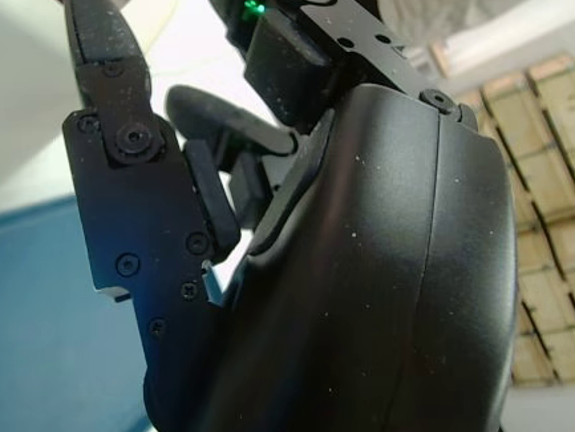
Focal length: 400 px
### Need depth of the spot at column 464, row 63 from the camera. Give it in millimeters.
I'd say 2601 millimeters.

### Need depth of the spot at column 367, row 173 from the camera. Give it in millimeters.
I'd say 68 millimeters.

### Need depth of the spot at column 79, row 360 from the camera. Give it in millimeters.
I'd say 238 millimeters.

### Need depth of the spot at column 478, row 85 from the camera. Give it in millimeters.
I'd say 2588 millimeters.

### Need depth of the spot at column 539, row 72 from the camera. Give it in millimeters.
I'd say 2360 millimeters.

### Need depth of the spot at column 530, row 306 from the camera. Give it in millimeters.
I'd say 2760 millimeters.

